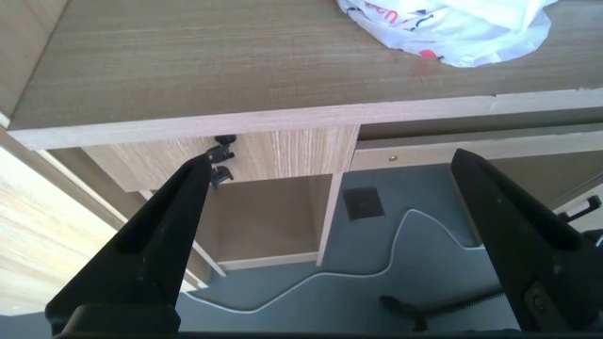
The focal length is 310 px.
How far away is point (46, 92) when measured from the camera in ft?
0.888

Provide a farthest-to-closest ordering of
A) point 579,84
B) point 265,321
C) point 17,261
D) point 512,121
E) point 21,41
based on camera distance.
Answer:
1. point 265,321
2. point 17,261
3. point 512,121
4. point 579,84
5. point 21,41

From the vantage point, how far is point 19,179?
12.60 inches

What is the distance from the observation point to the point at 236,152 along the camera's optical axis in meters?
0.361

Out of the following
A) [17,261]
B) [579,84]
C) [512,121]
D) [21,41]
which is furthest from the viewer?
[17,261]

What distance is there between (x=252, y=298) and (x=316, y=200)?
365 mm

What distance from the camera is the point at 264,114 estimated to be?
0.907ft

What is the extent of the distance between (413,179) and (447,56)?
865 millimetres

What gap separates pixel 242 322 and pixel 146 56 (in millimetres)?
767

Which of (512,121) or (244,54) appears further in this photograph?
(512,121)

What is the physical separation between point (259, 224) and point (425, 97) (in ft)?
2.150

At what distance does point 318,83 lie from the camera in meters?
0.288

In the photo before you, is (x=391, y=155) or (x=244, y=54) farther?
(x=391, y=155)

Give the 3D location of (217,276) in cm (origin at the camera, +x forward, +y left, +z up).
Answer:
(92.3, 24.8, -29.3)

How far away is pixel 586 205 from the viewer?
0.686 meters

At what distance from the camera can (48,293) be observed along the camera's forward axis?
64.2cm

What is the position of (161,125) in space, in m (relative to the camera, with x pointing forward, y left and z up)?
(0.272, 0.122, 0.047)

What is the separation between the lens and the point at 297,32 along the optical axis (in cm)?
32.3

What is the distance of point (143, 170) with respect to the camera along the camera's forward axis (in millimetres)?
380

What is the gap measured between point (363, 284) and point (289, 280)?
22.0 centimetres

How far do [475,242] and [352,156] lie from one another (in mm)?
809

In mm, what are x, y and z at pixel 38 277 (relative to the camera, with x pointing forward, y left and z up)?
(560, 476, -179)

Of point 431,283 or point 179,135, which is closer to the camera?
point 179,135
